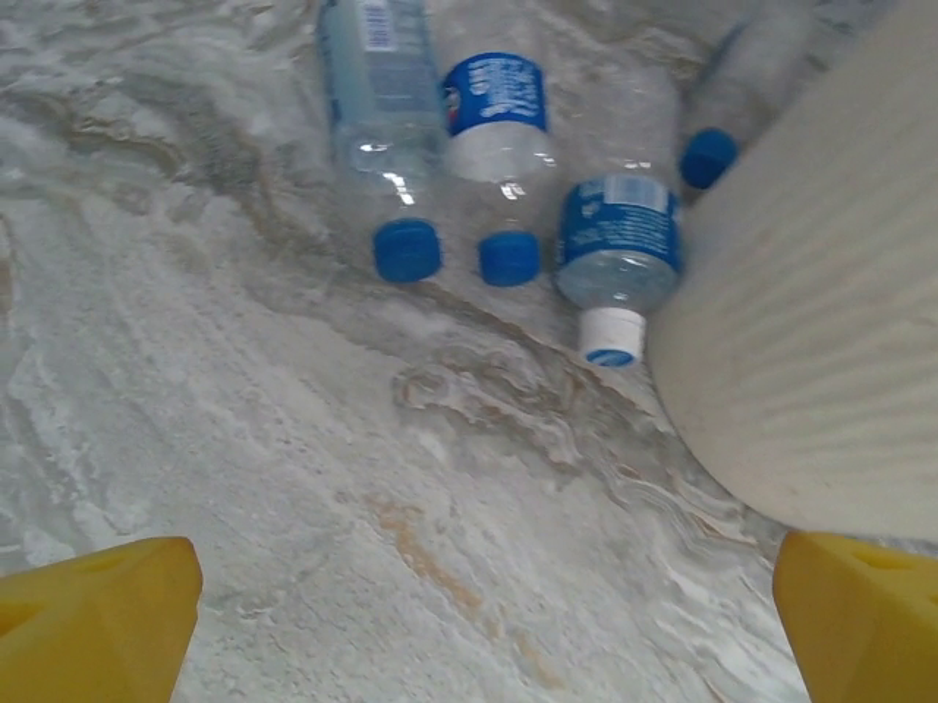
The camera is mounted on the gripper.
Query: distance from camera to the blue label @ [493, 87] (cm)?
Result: ~28.6 cm
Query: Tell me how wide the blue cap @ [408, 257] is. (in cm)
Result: ~3.1 cm
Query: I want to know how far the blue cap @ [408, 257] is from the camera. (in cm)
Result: ~26.6 cm
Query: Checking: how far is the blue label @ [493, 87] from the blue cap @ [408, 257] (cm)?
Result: ~9.9 cm
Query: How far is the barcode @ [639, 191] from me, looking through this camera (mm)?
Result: ~283 mm
